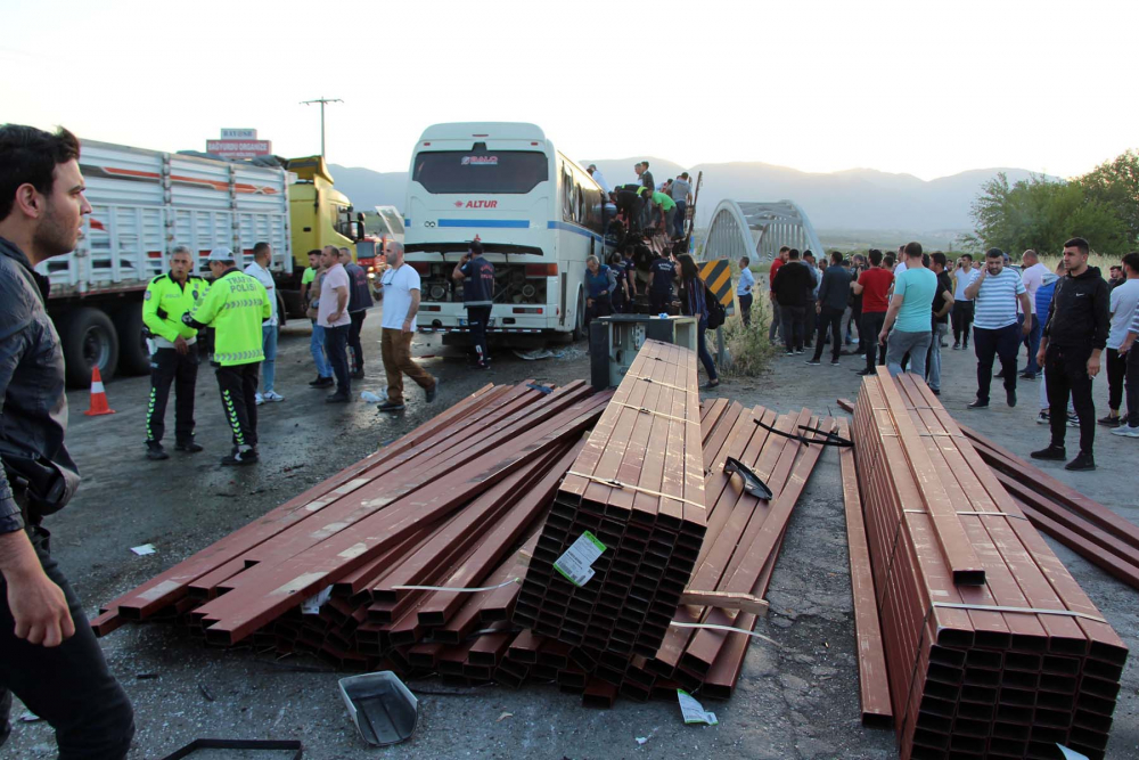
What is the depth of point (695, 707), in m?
3.236
